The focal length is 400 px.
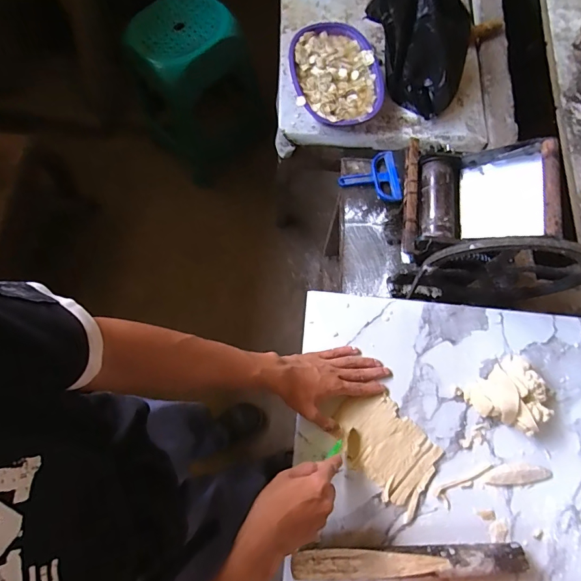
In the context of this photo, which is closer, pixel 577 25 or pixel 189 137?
pixel 577 25

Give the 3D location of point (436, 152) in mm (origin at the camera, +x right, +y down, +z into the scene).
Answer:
(264, -250, 720)

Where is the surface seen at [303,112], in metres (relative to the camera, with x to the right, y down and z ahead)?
(0.035, -0.465, 1.041)

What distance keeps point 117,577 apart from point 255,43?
1408 mm

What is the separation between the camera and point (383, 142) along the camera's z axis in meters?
1.059

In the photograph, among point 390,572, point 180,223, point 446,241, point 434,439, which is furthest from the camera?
point 180,223

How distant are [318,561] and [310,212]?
1.372 meters

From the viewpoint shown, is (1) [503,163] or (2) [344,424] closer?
(2) [344,424]

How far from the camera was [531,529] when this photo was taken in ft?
1.851

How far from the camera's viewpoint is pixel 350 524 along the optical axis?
21.87 inches

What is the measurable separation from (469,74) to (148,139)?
1.163 m

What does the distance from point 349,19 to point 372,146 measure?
422 millimetres

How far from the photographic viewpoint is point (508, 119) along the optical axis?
1.059 metres

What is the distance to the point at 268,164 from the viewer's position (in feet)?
5.610

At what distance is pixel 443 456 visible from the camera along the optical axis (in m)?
0.589

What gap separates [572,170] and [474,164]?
0.461m

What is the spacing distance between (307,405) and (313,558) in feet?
0.638

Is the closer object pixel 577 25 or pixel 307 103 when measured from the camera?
pixel 307 103

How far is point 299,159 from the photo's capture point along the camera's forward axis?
112.8 centimetres

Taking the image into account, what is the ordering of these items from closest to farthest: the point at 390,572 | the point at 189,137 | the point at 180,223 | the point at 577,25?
the point at 390,572 < the point at 577,25 < the point at 189,137 < the point at 180,223

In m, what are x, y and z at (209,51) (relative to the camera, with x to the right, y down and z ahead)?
(-0.257, -0.757, 1.265)

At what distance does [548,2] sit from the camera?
44.98 inches

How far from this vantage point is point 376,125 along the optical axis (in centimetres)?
104.4
